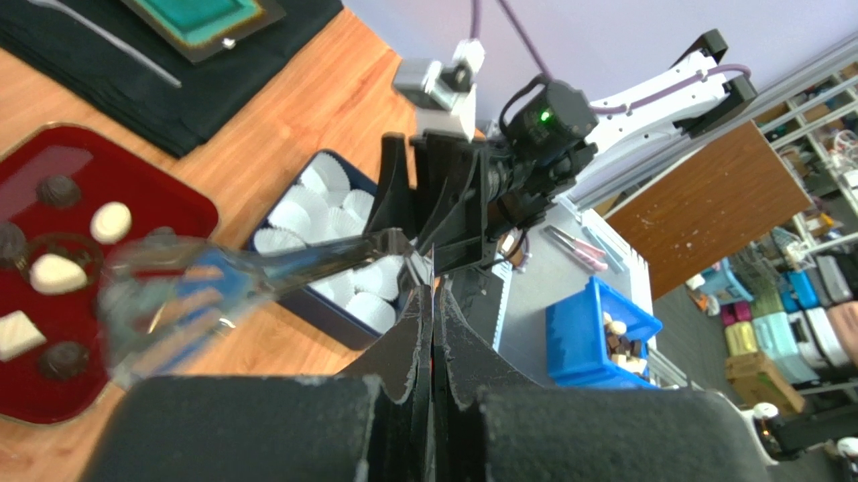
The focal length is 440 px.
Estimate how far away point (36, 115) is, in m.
0.401
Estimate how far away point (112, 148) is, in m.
0.417
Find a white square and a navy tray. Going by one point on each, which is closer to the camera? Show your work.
White square: at (22, 337), depth ≈ 31.8 cm
Navy tray: at (329, 316), depth ≈ 46.3 cm
Depths: 31.8 < 46.3
Closer to the camera: white square
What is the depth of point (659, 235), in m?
2.531
